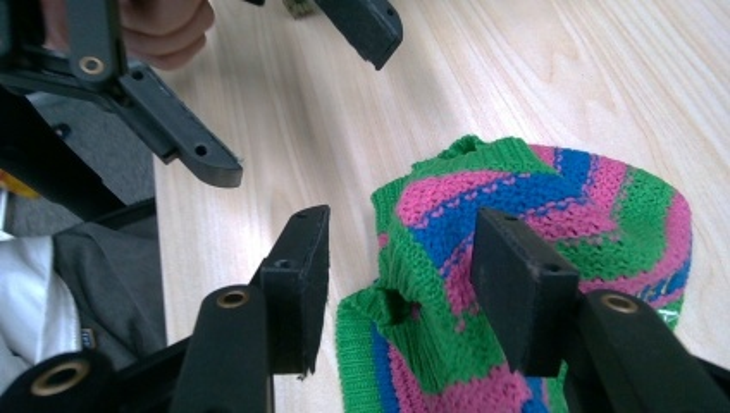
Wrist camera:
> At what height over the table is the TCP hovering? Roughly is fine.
The tips are 75 mm up.
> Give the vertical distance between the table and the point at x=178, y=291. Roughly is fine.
Its height is 0 mm.
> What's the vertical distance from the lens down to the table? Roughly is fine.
The camera is at 183 mm.
